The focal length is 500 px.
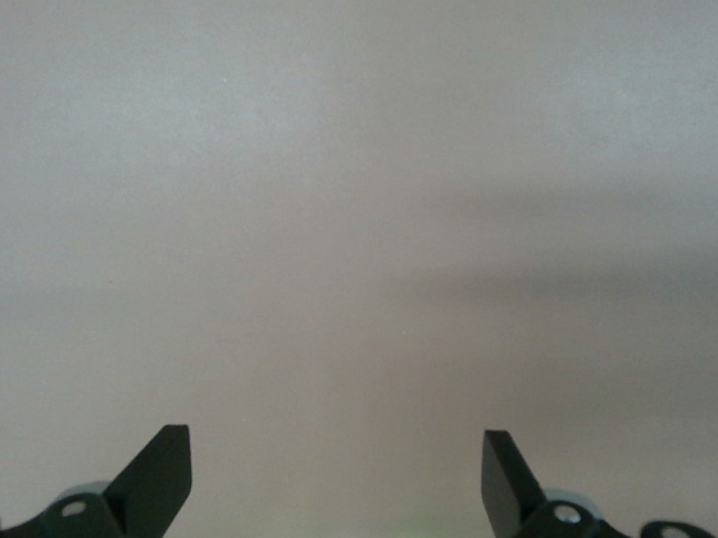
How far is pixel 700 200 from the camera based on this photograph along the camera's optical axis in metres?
0.550

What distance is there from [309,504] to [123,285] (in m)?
0.364

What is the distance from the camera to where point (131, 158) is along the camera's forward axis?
55.5 cm

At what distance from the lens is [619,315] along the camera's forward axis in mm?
582

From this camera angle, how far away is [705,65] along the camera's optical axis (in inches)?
20.42

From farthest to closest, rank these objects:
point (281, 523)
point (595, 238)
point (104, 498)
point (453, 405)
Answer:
point (281, 523) > point (453, 405) > point (595, 238) > point (104, 498)

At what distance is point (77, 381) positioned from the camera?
0.617m

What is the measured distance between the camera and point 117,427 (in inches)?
24.80

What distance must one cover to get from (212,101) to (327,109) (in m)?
0.125

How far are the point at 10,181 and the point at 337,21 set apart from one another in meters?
0.407

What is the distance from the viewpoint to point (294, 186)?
0.557 m

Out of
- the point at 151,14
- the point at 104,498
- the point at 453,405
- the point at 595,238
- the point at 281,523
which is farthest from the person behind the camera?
the point at 281,523

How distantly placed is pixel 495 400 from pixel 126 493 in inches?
21.81

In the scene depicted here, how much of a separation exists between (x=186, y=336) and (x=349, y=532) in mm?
337

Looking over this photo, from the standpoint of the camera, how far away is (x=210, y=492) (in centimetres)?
64.8

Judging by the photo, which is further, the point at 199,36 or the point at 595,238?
the point at 595,238

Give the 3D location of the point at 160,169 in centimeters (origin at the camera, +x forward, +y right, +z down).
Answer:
(55.7, -22.1, -11.1)

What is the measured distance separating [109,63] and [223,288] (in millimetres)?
272

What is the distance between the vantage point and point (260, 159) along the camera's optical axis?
552mm

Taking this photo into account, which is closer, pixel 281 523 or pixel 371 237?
pixel 371 237

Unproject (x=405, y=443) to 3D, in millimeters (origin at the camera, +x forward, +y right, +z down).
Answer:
(626, 59, 222)

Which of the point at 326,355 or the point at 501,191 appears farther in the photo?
the point at 326,355

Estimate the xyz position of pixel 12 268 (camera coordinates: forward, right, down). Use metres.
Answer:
(0.586, -0.408, -0.001)
